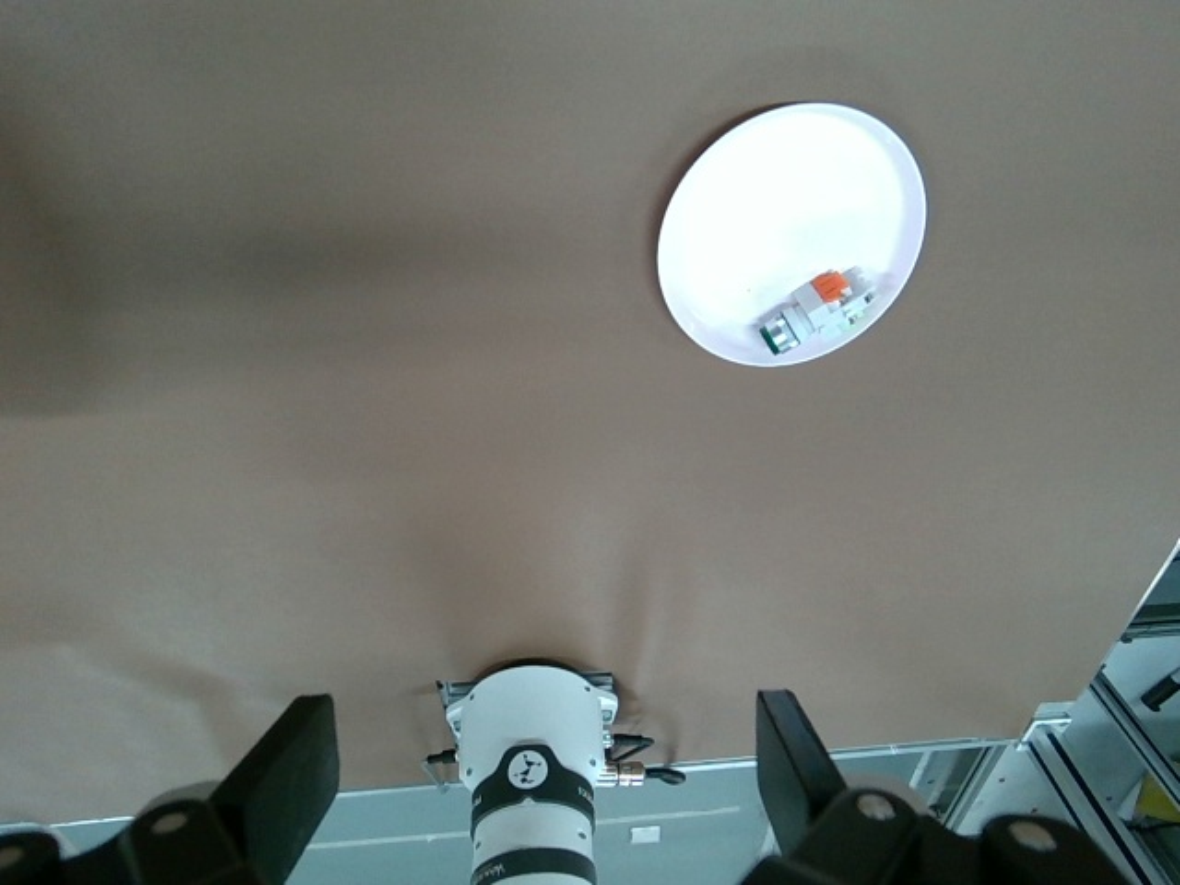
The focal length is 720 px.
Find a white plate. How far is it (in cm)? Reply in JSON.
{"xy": [804, 192], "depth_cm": 47.8}
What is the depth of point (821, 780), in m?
0.11
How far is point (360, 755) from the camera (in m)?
0.83
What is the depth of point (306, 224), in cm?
46.9
